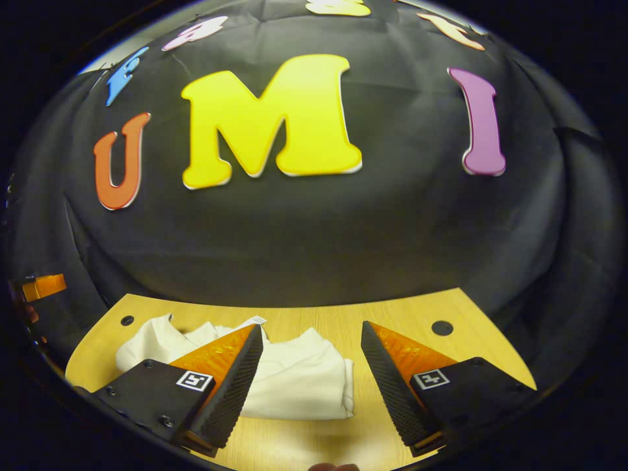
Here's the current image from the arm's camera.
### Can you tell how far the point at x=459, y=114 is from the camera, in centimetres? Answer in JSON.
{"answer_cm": 28.2}

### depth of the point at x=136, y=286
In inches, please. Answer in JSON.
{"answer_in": 20.0}

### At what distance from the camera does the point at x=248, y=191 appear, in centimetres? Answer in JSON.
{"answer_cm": 38.7}

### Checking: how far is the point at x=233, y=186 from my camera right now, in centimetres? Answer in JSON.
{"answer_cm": 38.4}

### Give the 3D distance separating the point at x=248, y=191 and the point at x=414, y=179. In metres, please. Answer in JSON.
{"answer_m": 0.320}

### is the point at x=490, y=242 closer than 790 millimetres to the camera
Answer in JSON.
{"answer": true}

